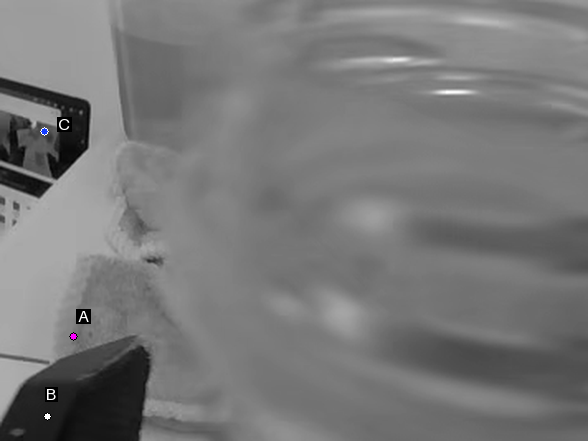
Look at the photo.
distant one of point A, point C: point C
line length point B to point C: 64.3 cm
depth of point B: 6.1 cm
